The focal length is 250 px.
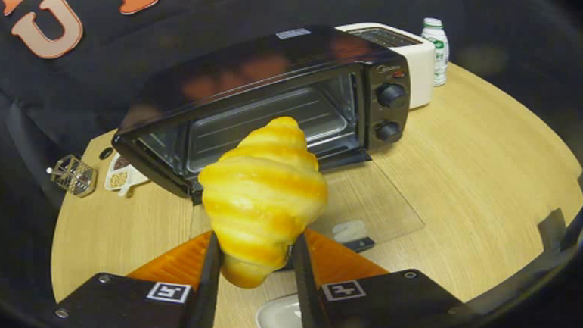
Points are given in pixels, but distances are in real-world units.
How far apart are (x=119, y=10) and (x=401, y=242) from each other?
3.148ft

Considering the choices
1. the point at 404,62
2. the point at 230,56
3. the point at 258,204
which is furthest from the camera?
the point at 230,56

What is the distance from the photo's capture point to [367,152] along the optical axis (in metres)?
0.353

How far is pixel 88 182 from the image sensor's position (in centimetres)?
47.6

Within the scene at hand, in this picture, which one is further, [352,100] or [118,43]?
[118,43]

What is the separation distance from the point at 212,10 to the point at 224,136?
531 mm

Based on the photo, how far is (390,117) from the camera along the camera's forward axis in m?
0.306

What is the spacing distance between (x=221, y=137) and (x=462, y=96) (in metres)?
0.513

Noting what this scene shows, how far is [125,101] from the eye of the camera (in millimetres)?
774

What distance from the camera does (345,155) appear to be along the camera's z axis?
35.9 centimetres

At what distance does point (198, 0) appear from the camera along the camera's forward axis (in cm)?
54.5

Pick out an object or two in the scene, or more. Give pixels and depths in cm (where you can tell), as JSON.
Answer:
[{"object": "wooden table", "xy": [493, 169]}, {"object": "golden croissant", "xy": [262, 195], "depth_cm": 11.6}, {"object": "white cup", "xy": [122, 176], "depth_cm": 48.2}, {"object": "small white bottle", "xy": [441, 50], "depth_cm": 40.2}, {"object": "black toaster oven", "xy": [266, 101]}, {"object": "white dish", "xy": [283, 323], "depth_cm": 23.2}]

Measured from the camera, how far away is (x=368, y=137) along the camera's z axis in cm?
33.4

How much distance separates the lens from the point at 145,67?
0.685 meters

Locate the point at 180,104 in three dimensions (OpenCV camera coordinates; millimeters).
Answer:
(-130, -81, 264)

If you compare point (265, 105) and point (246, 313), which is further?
point (265, 105)

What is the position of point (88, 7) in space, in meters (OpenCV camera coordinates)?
(-0.632, -0.576, 0.418)

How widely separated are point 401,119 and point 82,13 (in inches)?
37.86
